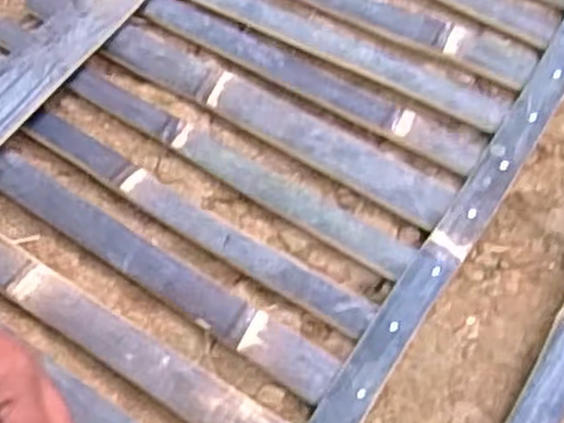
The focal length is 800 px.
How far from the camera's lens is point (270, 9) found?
66.0 cm

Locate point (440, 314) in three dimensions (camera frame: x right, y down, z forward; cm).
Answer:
(10.4, 6.9, 55.6)

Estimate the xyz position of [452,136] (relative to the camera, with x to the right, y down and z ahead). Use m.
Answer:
(0.123, -0.055, 0.610)

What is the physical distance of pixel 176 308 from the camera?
1.728 feet

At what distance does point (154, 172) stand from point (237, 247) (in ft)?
0.294

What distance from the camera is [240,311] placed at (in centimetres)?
52.6

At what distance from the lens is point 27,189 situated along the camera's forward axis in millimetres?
561

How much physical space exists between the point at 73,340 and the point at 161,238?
0.097m

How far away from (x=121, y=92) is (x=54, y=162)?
2.98 inches

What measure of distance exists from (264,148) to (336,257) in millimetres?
102

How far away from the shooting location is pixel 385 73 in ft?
2.085

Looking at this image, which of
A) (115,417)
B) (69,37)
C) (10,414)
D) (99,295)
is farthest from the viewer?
(69,37)

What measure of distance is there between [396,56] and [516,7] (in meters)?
0.113

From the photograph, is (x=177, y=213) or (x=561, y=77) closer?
(x=177, y=213)

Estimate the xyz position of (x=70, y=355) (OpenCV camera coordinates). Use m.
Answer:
(-0.138, 0.094, 0.509)

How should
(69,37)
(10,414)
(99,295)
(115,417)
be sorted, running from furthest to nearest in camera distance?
(69,37)
(99,295)
(115,417)
(10,414)

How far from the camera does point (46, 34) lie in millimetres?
618

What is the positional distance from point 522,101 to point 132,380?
0.352m

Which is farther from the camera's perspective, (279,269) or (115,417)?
(279,269)

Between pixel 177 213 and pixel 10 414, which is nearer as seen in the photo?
pixel 10 414

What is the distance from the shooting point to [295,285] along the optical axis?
542 mm

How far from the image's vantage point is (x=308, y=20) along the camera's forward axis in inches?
26.01

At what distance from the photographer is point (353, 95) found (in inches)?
24.56
